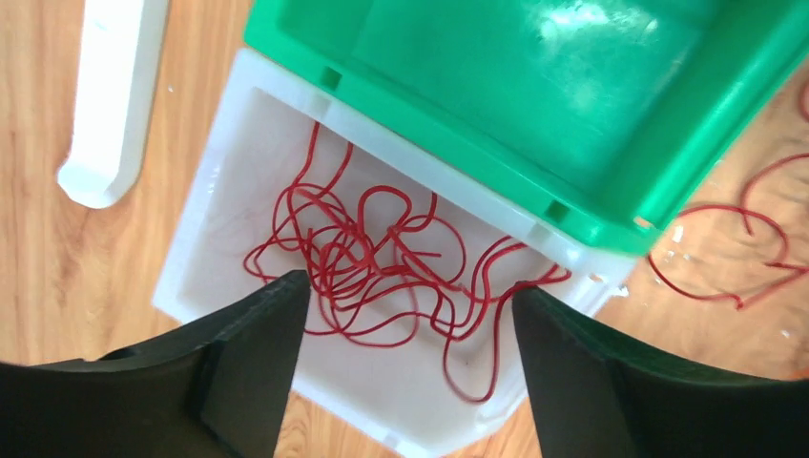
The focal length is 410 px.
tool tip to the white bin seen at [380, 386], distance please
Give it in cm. It's 7.6 centimetres.
